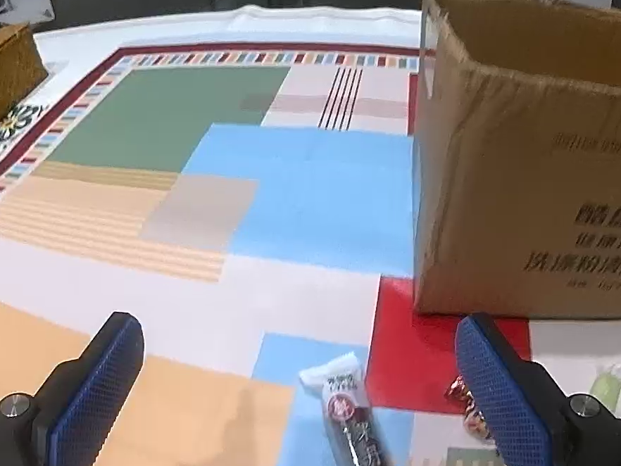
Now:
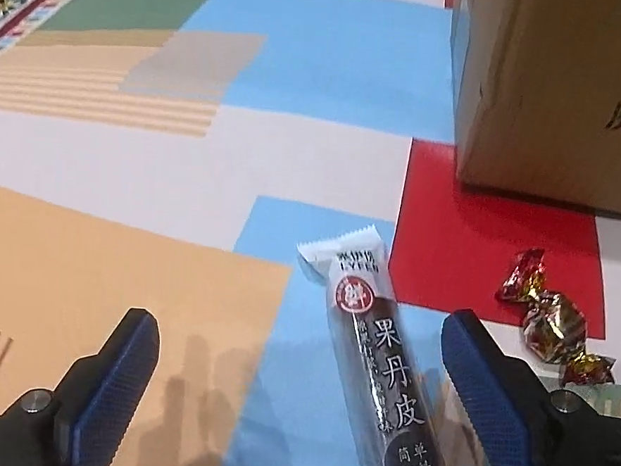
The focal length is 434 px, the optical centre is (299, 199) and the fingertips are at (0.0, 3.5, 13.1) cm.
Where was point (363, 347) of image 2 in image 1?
[348, 441]
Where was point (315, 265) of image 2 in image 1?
[311, 386]
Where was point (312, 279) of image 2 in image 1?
[311, 395]
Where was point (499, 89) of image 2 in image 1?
[439, 253]
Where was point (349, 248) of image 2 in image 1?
[335, 373]
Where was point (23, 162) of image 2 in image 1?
[65, 300]
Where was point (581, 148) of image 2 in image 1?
[509, 282]
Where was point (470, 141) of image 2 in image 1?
[422, 284]
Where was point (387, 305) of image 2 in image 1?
[364, 411]
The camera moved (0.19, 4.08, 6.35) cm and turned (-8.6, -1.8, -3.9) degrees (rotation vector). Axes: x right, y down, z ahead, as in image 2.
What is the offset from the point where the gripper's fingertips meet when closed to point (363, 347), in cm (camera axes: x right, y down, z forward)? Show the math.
Same point in image 1: (348, 441)
Lens distortion: too large to triangulate
Estimated depth ≈ 13.1 cm
Right of the camera ≈ 2.0 cm
Down from the camera ≈ 4.7 cm
Offset = (right, down, depth) - fingertips = (2.0, 4.7, 13.1) - (0.0, 3.5, 13.1) = (2.0, 1.2, 0.0) cm
Between the fingers? maybe
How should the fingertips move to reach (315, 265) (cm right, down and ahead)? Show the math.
Same point in image 1: (311, 386)
Lens distortion: too large to triangulate
Estimated depth ≈ 16.0 cm
Right of the camera = (x - centre x) · depth / focal length = (315 - 299) · 16.0 / 434 = 0.6 cm
Down from the camera = (y - centre y) · depth / focal length = (265 - 199) · 16.0 / 434 = 2.4 cm
Offset = (right, down, depth) - fingertips = (0.6, 2.4, 16.0) - (0.0, 3.5, 13.1) = (0.6, -1.1, 2.9) cm
Between the fingers? no
